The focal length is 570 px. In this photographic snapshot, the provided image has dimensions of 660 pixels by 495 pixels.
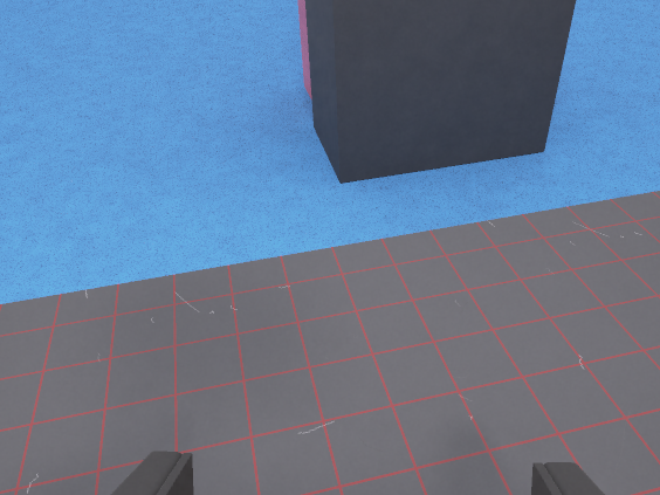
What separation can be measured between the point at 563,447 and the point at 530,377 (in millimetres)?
25

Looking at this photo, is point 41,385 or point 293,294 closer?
point 41,385

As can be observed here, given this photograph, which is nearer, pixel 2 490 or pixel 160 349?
pixel 2 490

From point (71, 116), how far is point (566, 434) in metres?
2.060

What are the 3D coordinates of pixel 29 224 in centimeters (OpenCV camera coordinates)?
(-74.4, -5.8, 141.7)

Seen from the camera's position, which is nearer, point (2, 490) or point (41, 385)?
point (2, 490)

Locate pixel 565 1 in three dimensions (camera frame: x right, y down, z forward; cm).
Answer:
(55.6, -57.9, 134.2)

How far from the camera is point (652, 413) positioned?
0.166 meters

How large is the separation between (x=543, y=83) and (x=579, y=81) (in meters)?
0.636

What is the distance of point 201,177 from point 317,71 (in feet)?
1.397

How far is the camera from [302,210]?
4.635 ft

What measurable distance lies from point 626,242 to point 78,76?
2.372 m

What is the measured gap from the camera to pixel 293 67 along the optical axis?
2211 mm

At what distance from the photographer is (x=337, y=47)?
1.287 m

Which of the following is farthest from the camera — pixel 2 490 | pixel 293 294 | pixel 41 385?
pixel 293 294

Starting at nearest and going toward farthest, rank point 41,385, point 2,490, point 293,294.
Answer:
1. point 2,490
2. point 41,385
3. point 293,294

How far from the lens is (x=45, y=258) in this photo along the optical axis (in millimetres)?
1303

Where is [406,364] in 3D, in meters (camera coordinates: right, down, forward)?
(0.025, 0.038, 0.186)

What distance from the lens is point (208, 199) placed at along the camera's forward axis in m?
1.471

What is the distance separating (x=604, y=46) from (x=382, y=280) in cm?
243.4

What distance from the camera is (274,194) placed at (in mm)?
1475

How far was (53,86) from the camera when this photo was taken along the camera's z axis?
2160mm

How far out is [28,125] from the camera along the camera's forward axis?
1884mm
